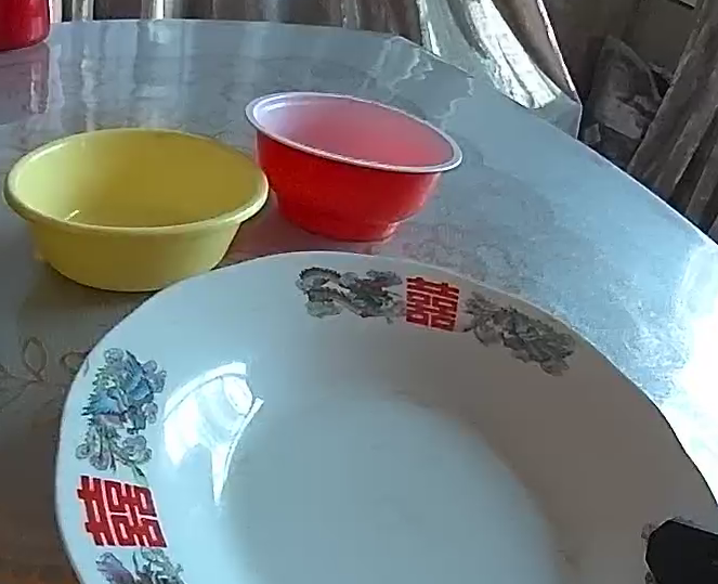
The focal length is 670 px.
The point at <270, 385> has a depth from the camera of 21.6 cm.
In the real scene, the point at <194, 85> and the point at <483, 398> are separated by 41.8 cm, point to point.
The depth at the point at <153, 235> is 24.2 cm.
The z-distance from the camera to the point at <248, 44> is 69.9 cm.
